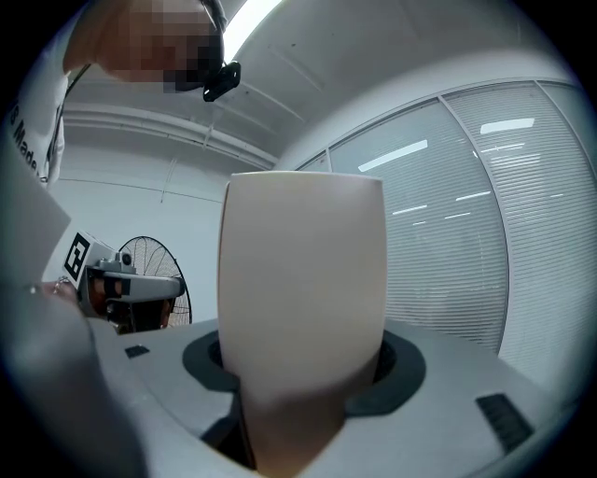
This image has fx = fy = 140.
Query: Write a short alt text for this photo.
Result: A fisheye view of a plain pale object held upright close to the camera, with a person leaning in and a fan in the background.
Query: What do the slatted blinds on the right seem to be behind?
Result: Glass panels
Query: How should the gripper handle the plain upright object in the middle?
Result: Gently, without squeezing its sides in
Query: Is the spot near x=304, y=280 at less than 0.1 m from the camera?
Result: yes
